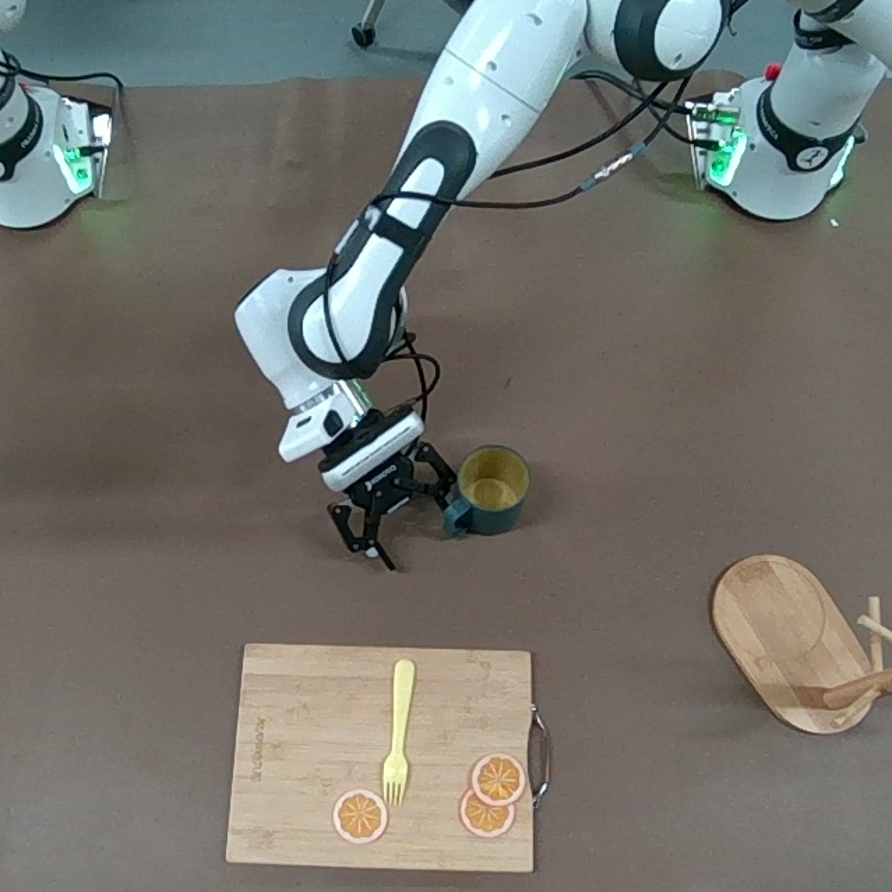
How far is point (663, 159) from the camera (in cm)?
132.1
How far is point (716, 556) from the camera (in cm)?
110.8
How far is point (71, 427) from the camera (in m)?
1.187
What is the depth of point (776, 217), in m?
1.272
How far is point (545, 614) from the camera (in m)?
1.086
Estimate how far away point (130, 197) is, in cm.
130.9
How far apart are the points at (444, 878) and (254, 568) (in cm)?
41.3
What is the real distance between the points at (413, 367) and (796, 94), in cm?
56.7
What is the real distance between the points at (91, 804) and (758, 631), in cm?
77.9
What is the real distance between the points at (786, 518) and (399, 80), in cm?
83.0
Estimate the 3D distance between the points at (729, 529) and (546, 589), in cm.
23.8
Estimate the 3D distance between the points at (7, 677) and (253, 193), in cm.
72.5
